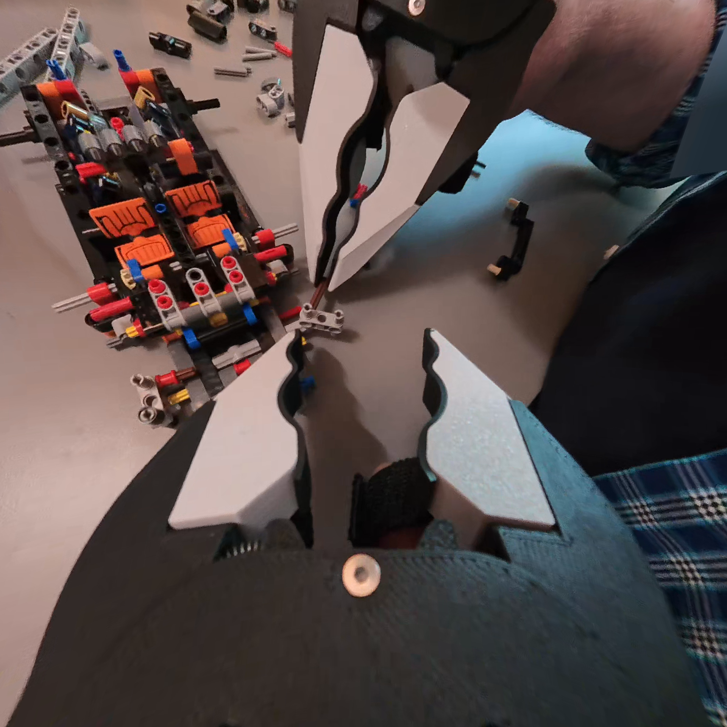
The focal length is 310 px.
Need depth of the grey connector at [321, 318] from the camera. Round it.
approximately 17 centimetres
What's the distance from my viewpoint to the spot at pixel [250, 263]? Round it.
approximately 15 centimetres
Give the depth of the spot at pixel [347, 52] relative to the camera. Round it.
approximately 12 centimetres
For this image, determine the depth of the blue plaid sleeve at [676, 551]. Round it.
approximately 11 centimetres
Let me check the distance from the blue plaid sleeve at [676, 551] to the grey connector at [321, 318]. Round it.
approximately 17 centimetres
Tell me by how much the spot at pixel [522, 146] is farther from the camera than the spot at pixel [319, 19]. Round it.
approximately 17 centimetres
Compute the depth of the spot at pixel [121, 379] in camera coordinates. Round it.
approximately 15 centimetres
The spot at pixel [398, 349] vs the spot at pixel [323, 216]: is the first one farther from the camera?
yes
